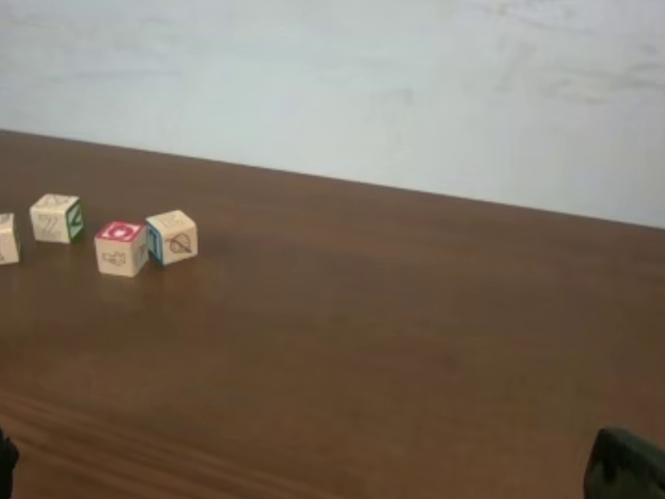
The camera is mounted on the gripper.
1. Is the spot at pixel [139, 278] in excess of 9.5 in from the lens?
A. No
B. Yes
B
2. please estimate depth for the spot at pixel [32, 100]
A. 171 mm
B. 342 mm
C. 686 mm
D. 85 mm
C
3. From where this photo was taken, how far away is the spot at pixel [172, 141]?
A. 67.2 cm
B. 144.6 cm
A
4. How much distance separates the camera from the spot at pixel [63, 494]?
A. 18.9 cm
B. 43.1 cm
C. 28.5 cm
C
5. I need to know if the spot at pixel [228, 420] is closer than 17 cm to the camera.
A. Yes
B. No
B
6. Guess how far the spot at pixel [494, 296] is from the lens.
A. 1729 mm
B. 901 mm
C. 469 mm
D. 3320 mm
C
